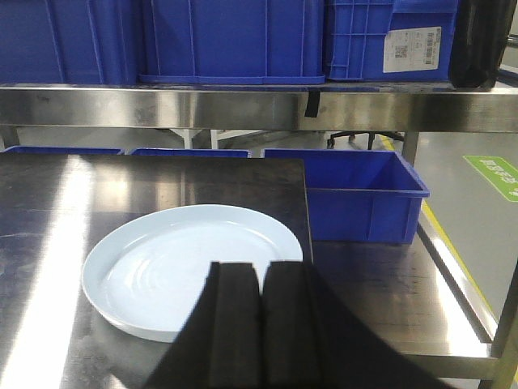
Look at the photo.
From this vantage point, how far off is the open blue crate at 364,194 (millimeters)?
About 1097 mm.
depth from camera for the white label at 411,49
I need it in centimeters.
About 73.0 cm.
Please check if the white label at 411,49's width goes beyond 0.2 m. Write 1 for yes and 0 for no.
0
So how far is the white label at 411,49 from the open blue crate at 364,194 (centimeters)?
About 45.9 cm.
